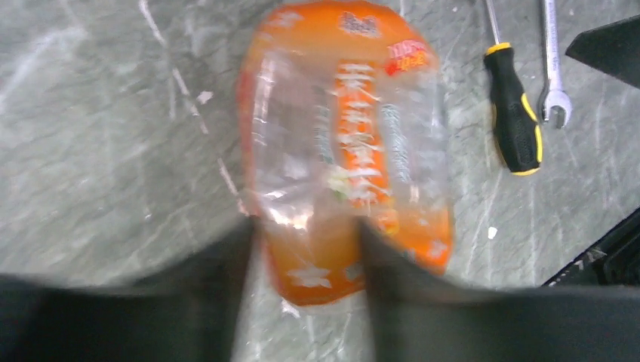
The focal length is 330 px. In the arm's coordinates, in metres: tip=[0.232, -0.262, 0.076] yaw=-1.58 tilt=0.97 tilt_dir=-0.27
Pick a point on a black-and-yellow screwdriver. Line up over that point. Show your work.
Black-and-yellow screwdriver: pixel (516, 128)
Going straight down, the gripper lands at: (305, 221)
Gap right in the picture ≈ 0.179 m
Gap up in the picture ≈ 0.065 m
Picture right, in the arm's axes = (cos(yaw), sin(yaw)) = (cos(-1.58), sin(-1.58)) = (-0.009, -1.000)
Picture up, in the arm's axes = (-sin(yaw), cos(yaw)) = (1.000, -0.009)
Move = gap right × picture right + gap up × picture up = 0.179 × (-0.009, -1.000) + 0.065 × (1.000, -0.009) = (0.063, -0.180) m
New position = tip + move = (0.232, -0.262) + (0.063, -0.180) = (0.295, -0.442) m
Distance to move = √(0.063² + (-0.180)²) = 0.191 m
Lined up before the move (within 0.02 m)? 0.191 ≥ 0.02, so no
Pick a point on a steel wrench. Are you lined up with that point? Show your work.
Steel wrench: pixel (554, 98)
Going straight down, the gripper lands at: (305, 221)
Gap right in the picture ≈ 0.245 m
Gap up in the picture ≈ 0.099 m
Picture right, in the arm's axes = (cos(yaw), sin(yaw)) = (cos(-1.58), sin(-1.58)) = (-0.009, -1.000)
Picture up, in the arm's axes = (-sin(yaw), cos(yaw)) = (1.000, -0.009)
Move = gap right × picture right + gap up × picture up = 0.245 × (-0.009, -1.000) + 0.099 × (1.000, -0.009) = (0.097, -0.246) m
New position = tip + move = (0.232, -0.262) + (0.097, -0.246) = (0.329, -0.508) m
Distance to move = √(0.097² + (-0.246)²) = 0.264 m
Lined up (within 0.02 m)? 0.264 ≥ 0.02, so no
